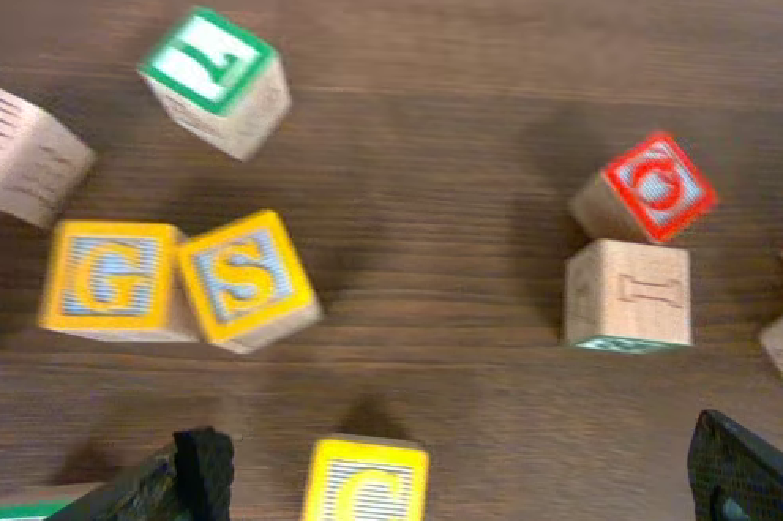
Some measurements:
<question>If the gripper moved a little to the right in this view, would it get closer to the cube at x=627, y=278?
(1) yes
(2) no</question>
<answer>1</answer>
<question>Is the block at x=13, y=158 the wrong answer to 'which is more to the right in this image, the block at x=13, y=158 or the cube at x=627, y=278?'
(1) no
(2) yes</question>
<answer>2</answer>
